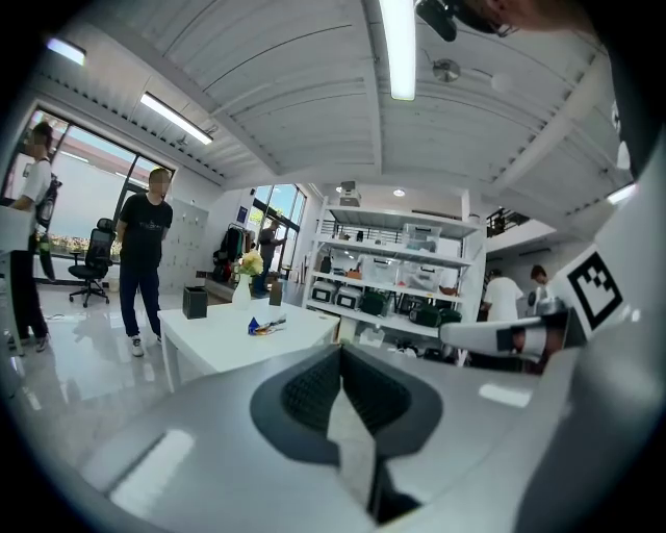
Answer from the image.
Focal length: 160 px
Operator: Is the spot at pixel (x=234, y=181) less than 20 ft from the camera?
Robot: yes
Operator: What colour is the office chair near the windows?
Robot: The office chair is black.
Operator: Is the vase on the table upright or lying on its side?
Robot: The vase is upright.
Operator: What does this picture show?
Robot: A wide-angle view from a gripper shows a bright white workshop or office with a white table, storage shelves and several people standing around.
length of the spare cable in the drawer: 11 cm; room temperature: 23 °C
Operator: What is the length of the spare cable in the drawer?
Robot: 11 cm
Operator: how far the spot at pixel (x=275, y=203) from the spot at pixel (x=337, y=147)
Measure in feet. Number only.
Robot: 14.0
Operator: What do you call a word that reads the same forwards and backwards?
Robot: It is called a palindrome.
